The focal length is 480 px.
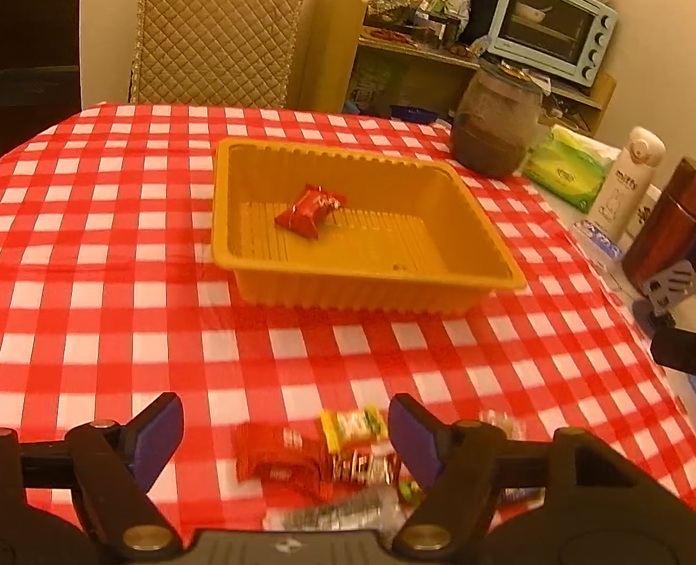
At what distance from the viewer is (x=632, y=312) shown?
0.552 metres

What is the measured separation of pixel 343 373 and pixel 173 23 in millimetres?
1062

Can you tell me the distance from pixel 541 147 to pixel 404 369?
0.538m

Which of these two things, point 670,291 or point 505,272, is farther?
point 670,291

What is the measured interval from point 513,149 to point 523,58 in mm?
790

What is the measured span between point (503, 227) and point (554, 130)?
26.2 cm

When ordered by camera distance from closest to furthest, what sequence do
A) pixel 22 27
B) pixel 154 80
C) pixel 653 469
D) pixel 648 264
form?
pixel 653 469
pixel 648 264
pixel 154 80
pixel 22 27

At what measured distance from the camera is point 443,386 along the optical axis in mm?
386

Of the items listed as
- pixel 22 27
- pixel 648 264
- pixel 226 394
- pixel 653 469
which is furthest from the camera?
pixel 22 27

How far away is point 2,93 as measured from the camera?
2.099 m

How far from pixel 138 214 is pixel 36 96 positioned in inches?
98.51

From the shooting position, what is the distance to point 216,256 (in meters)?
0.331

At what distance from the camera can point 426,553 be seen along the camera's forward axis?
5.8 cm

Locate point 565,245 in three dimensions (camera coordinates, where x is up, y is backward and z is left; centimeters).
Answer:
(5.0, -60.3, -30.0)

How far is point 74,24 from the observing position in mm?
2241

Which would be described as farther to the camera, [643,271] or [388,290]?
[643,271]

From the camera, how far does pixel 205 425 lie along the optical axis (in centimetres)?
30.5

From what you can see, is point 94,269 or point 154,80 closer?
point 94,269

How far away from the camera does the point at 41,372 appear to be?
293mm

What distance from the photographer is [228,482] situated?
27.9 cm

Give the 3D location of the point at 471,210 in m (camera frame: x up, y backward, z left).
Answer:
(0.075, -0.486, -0.131)

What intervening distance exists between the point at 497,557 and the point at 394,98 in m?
1.619

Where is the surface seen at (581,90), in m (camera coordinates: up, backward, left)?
(0.635, -1.365, -0.804)
